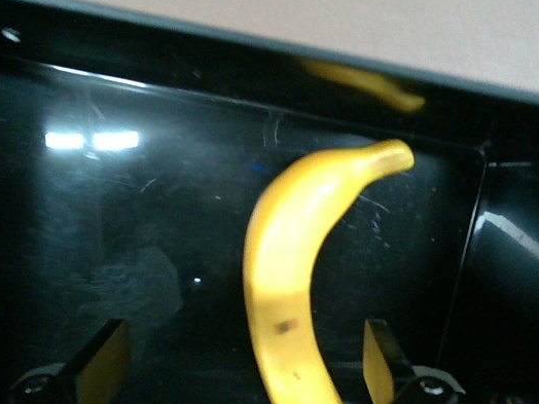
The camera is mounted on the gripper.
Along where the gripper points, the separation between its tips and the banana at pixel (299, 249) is 1.2 inches.
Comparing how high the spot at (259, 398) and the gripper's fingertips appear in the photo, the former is lower.
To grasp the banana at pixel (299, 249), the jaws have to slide right.
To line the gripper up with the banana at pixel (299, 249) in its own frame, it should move 0.9 inches right and 1.3 inches up.
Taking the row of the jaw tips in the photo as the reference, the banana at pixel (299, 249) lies above it.
